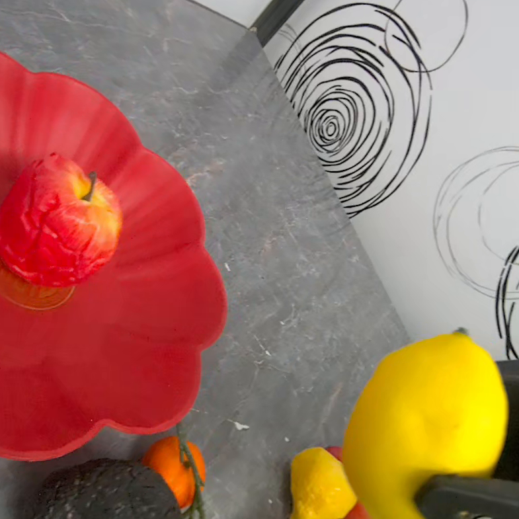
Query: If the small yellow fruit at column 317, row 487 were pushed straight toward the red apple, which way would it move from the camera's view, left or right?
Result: left
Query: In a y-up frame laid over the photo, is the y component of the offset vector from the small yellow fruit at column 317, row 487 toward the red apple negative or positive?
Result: positive
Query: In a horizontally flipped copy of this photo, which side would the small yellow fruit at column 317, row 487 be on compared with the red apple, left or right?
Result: left
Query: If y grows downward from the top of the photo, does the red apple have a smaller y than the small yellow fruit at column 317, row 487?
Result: yes
